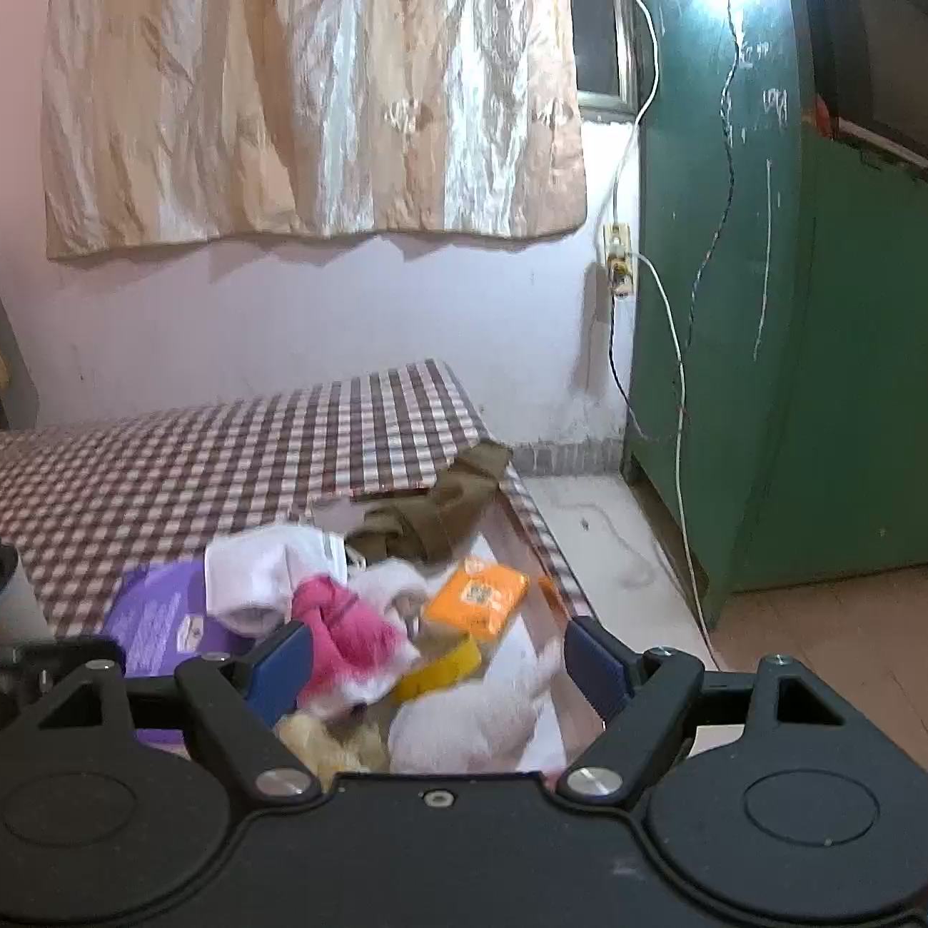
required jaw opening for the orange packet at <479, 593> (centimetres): 5.3
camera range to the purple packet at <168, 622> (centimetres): 28.2
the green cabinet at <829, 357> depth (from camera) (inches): 23.7
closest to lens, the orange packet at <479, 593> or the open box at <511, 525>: orange packet
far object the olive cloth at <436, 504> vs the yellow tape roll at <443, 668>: olive cloth
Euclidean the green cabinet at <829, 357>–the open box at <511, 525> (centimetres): 57.8
